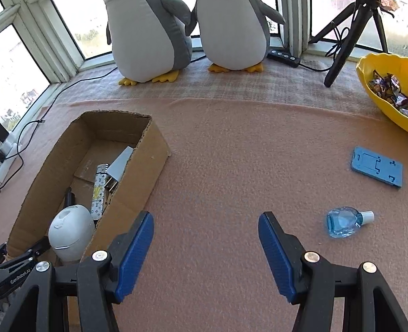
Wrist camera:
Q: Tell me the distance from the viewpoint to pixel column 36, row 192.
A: 24.0 centimeters
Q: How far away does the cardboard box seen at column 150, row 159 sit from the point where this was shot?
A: 23.5 centimeters
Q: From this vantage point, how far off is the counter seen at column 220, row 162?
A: 25.7 centimeters
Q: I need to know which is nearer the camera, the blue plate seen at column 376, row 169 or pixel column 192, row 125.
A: the blue plate seen at column 376, row 169
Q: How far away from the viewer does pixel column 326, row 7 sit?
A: 26.8 centimeters
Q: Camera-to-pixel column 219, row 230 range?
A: 21.1 centimeters
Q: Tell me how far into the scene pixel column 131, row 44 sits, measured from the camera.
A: 34.0 centimeters
